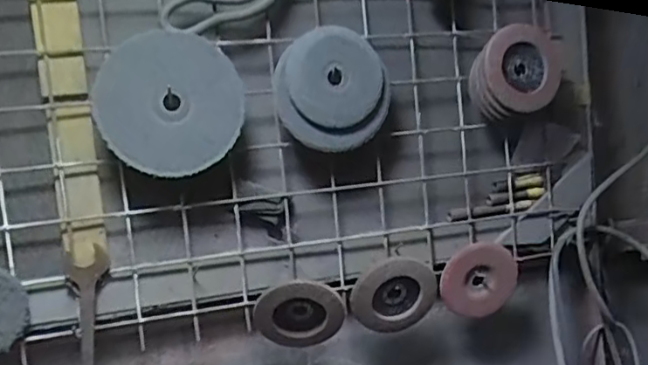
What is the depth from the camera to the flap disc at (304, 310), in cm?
60.7
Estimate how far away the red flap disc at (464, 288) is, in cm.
66.3
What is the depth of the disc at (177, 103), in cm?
55.7
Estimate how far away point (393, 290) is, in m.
0.623
